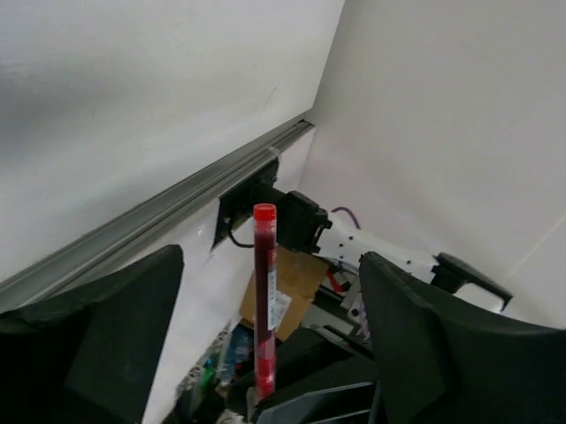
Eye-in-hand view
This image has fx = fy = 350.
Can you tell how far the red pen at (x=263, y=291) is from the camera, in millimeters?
approximately 193 millimeters
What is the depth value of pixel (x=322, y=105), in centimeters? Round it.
approximately 79 centimeters
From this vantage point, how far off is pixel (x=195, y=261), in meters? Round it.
approximately 0.54 meters
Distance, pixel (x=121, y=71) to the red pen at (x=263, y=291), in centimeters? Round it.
approximately 20 centimeters
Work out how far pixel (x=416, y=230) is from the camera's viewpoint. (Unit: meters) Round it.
approximately 0.82 meters
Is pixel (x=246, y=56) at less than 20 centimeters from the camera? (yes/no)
no
